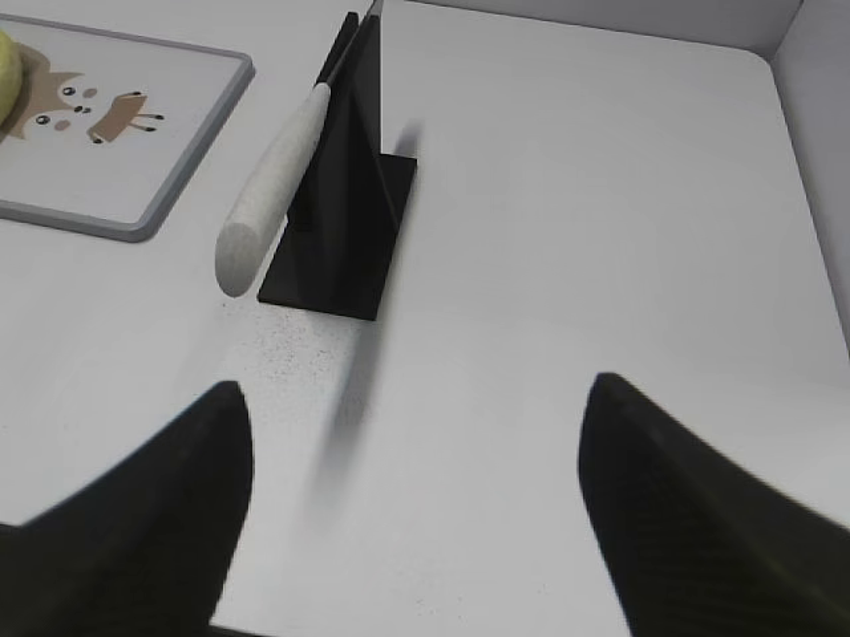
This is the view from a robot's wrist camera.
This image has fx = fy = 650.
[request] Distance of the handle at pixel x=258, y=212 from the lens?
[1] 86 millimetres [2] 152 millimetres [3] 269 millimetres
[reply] [3]
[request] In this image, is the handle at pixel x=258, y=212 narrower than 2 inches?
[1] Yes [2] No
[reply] [1]
